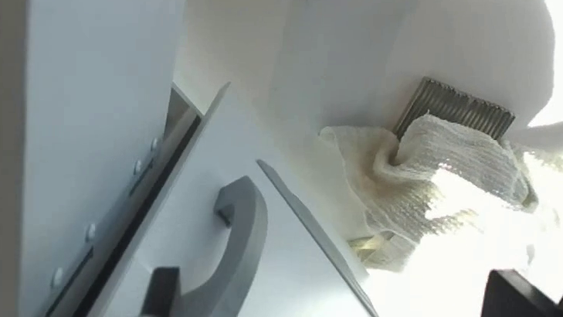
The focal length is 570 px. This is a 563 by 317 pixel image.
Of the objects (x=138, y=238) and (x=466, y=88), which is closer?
(x=138, y=238)

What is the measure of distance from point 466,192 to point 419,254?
0.066 metres

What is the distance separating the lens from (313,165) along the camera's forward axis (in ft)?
1.639

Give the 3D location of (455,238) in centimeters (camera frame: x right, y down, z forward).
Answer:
(13.4, 6.3, 45.3)

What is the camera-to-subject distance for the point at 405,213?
456mm

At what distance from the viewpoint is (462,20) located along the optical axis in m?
0.464

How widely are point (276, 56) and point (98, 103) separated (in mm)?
307

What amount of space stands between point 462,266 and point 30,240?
0.406 m

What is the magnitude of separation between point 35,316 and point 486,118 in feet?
1.334

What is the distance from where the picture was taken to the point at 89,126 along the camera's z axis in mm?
182

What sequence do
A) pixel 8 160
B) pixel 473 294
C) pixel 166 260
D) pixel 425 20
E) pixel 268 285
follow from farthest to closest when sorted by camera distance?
pixel 473 294 → pixel 425 20 → pixel 268 285 → pixel 166 260 → pixel 8 160

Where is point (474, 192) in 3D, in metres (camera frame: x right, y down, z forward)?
(0.143, 0.026, 0.439)

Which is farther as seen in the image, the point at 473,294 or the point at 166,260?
the point at 473,294

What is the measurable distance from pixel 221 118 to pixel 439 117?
8.22 inches

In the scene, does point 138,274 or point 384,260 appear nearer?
point 138,274

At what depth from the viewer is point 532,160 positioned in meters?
0.489

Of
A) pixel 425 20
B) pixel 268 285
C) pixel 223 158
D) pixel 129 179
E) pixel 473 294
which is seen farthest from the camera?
pixel 473 294

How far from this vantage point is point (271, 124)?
1.637ft

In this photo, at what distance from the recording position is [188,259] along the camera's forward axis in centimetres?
23.8

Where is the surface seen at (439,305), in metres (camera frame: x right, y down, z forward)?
(0.147, 0.138, 0.537)

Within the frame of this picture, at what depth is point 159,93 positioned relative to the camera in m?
0.280

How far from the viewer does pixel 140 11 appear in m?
0.210

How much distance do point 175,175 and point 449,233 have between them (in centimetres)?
26.2
